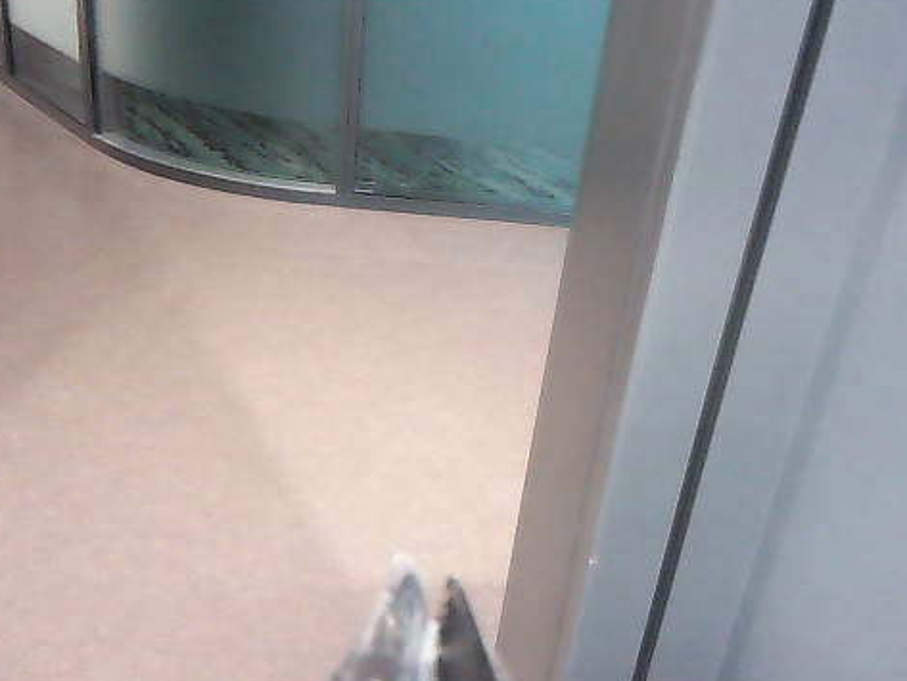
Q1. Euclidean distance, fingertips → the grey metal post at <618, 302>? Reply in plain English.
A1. The Euclidean distance from the gripper fingertips to the grey metal post at <618, 302> is 15.1cm.

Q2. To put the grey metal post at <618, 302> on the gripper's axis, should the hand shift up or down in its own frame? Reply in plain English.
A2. For pointing at the grey metal post at <618, 302>, the required vertical shift in the gripper frame is down.

